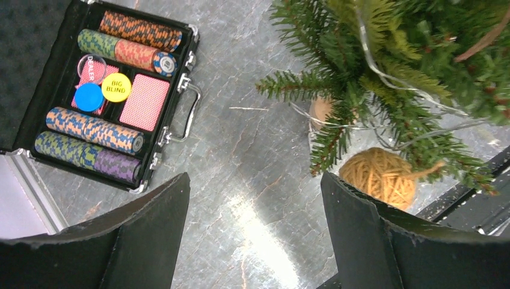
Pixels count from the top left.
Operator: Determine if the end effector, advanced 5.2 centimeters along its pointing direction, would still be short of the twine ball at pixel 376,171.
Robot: No
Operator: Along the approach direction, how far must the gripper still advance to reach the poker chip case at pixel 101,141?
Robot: 192 millimeters or so.
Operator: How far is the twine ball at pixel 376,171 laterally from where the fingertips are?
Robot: Around 85 millimeters to the right.
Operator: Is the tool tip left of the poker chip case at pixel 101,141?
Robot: No
